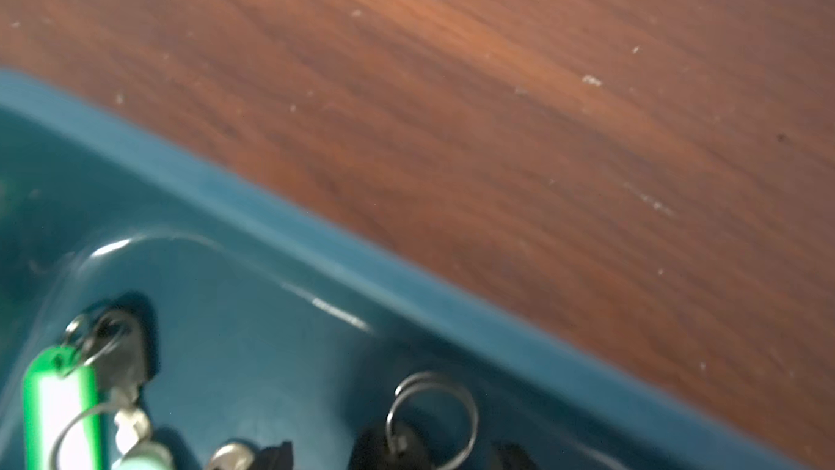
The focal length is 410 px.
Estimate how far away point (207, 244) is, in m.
0.13
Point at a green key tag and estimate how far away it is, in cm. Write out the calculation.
Position in the image: (58, 381)
Edges: (25, 439), (101, 437)
Size in pixels = √((101 − 25)² + (439 − 437)²) = 76 px
Physical size ≈ 2.1 cm
Distance from the camera = focal length × physical size / size in pixels = 410 × 2.1 / 76 = 11.3 cm
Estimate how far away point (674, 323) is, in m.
0.12
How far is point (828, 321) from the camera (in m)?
0.11
